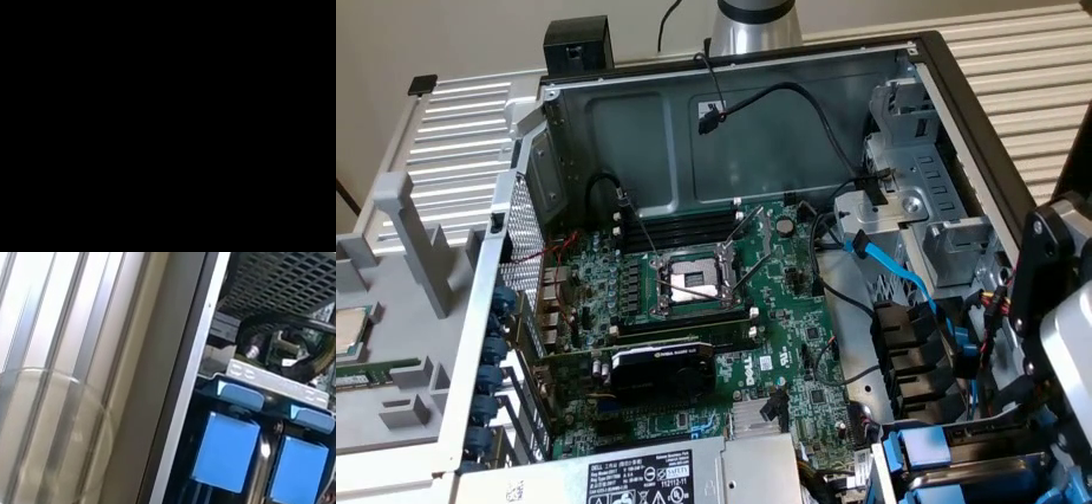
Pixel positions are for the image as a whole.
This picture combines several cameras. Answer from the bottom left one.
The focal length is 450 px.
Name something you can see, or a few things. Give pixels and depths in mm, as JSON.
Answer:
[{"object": "disk", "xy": [34, 440], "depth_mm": 313}]

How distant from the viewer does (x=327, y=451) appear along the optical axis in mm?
174

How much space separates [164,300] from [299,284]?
0.080 m

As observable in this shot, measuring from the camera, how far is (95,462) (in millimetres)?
318

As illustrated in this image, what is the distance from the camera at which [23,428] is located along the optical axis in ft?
1.027

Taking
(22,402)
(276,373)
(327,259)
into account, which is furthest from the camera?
(22,402)

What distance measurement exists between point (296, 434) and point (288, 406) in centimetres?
1.2

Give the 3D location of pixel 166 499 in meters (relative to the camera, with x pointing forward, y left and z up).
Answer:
(0.196, 0.001, -0.053)

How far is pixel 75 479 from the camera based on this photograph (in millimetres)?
315

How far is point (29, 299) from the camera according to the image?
32.5cm

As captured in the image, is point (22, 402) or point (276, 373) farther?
point (22, 402)

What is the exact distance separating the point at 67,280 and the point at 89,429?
102 millimetres

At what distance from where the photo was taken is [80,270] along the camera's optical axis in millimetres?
333

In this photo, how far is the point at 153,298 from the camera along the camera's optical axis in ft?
1.115

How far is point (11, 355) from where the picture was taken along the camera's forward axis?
318 millimetres

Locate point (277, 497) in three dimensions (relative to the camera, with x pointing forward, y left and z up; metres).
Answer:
(0.168, -0.042, -0.046)

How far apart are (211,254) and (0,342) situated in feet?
0.657

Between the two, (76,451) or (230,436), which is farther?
(76,451)
